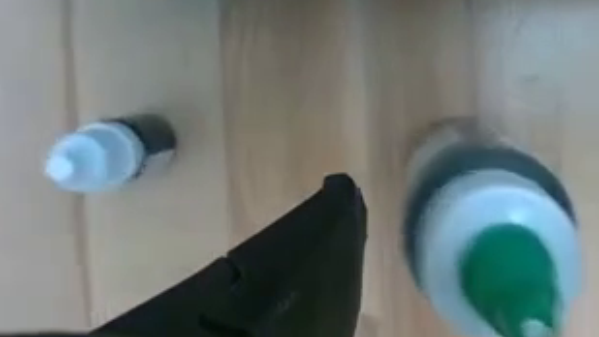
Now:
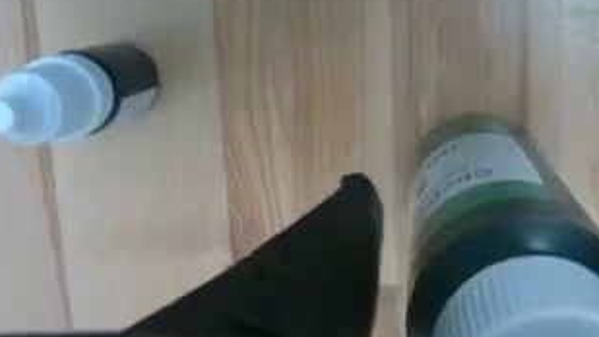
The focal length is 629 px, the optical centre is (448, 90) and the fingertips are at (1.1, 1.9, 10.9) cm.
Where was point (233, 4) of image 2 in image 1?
[238, 80]
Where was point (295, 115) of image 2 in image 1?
[288, 166]
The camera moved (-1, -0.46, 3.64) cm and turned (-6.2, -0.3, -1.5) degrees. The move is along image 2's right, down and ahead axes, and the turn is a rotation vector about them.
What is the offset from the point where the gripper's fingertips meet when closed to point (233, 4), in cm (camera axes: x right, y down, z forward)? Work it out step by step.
Same point in image 1: (238, 80)
Lens distortion: small
Without the rotation = (238, 80) rotated by (6.2, 0.3, 1.5) degrees = (241, 6)
Parallax in x = 241 − 233 = 8 px, too small to triangulate
Estimated depth ≈ 15.6 cm
Right of the camera = (x − centre x) × depth / focal length = (233 − 448) × 15.6 / 629 = -5.3 cm
Down from the camera = (y − centre y) × depth / focal length = (4 − 90) × 15.6 / 629 = -2.1 cm
From the fingertips = (right, down, depth) − fingertips = (-5.3, -2.1, 15.6) − (1.1, 1.9, 10.9) = (-6.4, -4.0, 4.7) cm
Would the fingertips close on that exact spot? no
